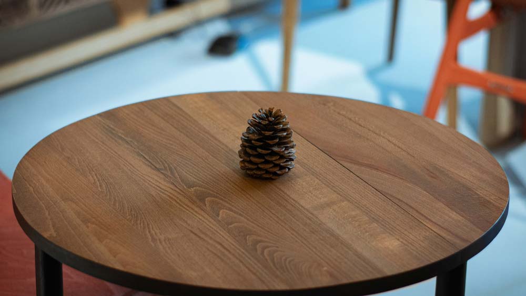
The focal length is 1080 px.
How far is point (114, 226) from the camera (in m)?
1.452
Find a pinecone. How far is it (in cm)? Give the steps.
Pixel: (267, 145)
Endpoints: (264, 177), (271, 108)
Apparent size = √((271 - 264)² + (177 - 108)²) = 69 px
Actual size ≈ 10.0 cm
Depth = focal length × actual size / apparent size = 1080 × 10.0 / 69 = 156.5 cm
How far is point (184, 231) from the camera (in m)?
1.447
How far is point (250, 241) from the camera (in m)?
1.436
